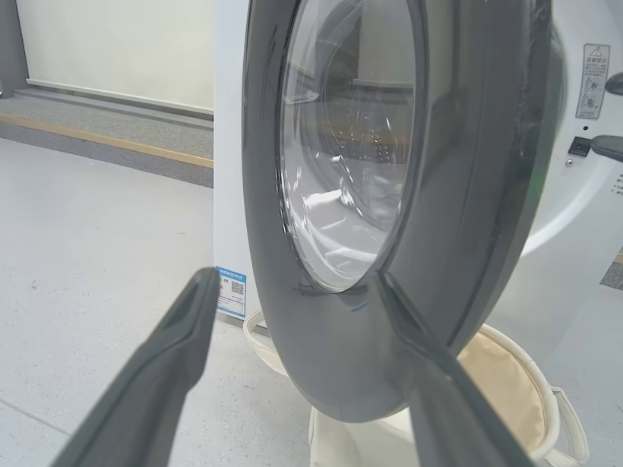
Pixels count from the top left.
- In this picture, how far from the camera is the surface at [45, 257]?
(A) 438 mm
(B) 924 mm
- (B) 924 mm
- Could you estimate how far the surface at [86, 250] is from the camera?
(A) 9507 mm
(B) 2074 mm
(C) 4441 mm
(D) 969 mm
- (D) 969 mm
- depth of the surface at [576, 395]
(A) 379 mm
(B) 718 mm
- (B) 718 mm
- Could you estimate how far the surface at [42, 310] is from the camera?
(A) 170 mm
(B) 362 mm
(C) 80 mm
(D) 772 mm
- (D) 772 mm
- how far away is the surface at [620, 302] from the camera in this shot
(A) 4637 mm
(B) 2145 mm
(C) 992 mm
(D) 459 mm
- (C) 992 mm
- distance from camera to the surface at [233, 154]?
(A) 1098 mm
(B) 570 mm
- (B) 570 mm
